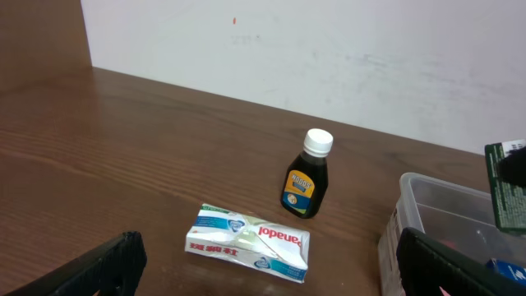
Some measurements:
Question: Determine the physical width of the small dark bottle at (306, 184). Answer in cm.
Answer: 4.6 centimeters

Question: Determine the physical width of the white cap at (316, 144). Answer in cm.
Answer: 3.0 centimeters

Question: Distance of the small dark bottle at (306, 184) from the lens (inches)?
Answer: 12.4 inches

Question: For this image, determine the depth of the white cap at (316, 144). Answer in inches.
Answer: 11.4 inches

